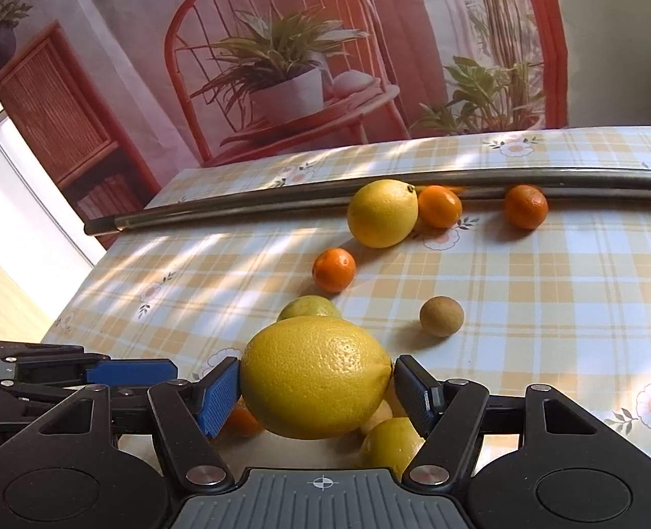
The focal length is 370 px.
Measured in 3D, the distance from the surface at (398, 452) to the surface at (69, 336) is 445 mm.
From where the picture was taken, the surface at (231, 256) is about 399 mm away.
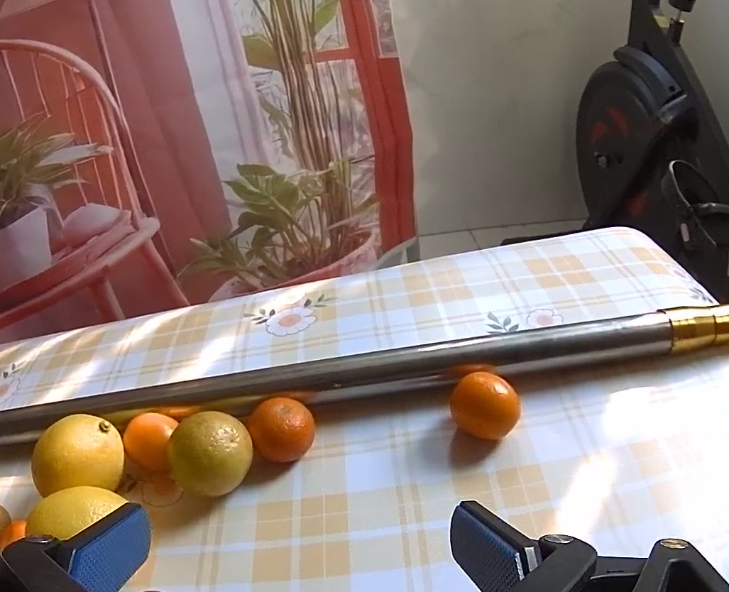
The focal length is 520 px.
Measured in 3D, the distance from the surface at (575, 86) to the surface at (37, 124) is 1216 mm.
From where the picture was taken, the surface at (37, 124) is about 557 mm away.
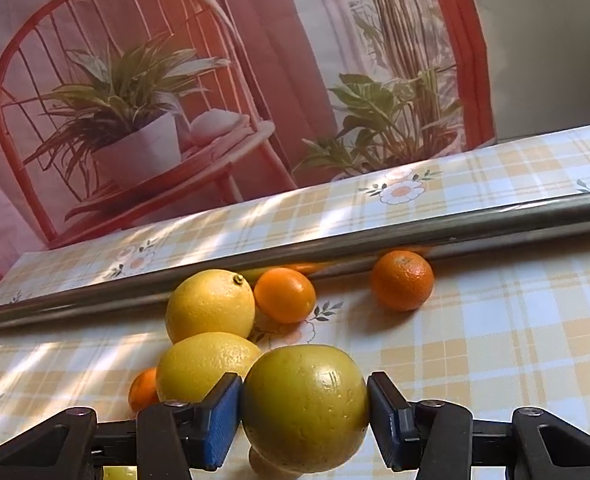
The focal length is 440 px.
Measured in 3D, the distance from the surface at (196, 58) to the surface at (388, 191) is 425 mm.
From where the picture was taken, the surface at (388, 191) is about 381 mm away.
